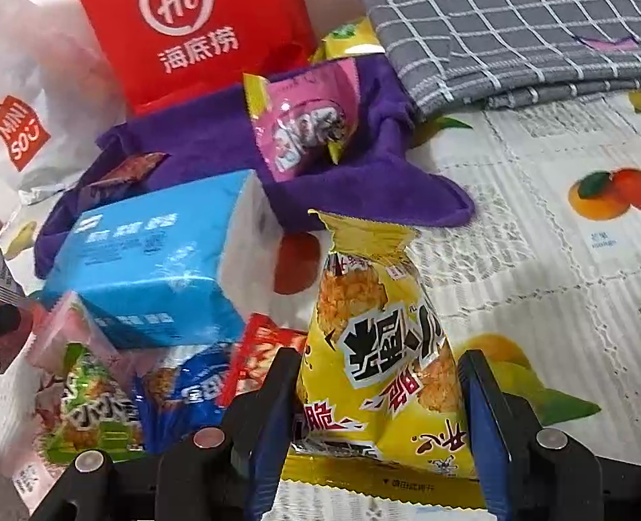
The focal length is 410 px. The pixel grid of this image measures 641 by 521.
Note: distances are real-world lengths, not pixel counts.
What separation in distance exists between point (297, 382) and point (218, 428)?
24 millimetres

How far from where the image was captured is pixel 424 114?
0.32 m

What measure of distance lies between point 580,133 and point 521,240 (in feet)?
0.44

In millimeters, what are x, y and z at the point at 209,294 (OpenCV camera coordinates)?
(-55, 17, 201)

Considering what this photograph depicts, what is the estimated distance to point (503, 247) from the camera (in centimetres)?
22.1

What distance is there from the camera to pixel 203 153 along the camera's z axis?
402mm

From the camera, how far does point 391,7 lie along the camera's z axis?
385 mm

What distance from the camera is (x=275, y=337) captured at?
0.646ft

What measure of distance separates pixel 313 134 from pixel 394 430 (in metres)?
0.24

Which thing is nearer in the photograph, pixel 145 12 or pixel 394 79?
pixel 394 79

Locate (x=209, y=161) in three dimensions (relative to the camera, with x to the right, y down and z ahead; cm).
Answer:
(-11.0, -9.6, 38.7)

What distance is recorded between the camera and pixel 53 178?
481 mm

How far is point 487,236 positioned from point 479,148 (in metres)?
0.10

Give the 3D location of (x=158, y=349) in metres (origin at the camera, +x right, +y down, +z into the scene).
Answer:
(-0.105, 0.056, 0.247)

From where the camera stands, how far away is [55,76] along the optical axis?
38.7 centimetres

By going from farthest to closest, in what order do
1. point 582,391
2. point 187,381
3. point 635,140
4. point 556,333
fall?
point 635,140 → point 187,381 → point 556,333 → point 582,391

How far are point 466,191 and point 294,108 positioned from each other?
0.448 feet

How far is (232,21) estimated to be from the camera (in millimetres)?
374

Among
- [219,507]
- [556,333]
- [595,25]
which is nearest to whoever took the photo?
[219,507]

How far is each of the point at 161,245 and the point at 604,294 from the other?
24.0 centimetres

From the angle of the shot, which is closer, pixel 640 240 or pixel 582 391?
pixel 582 391

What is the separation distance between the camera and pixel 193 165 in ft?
1.29
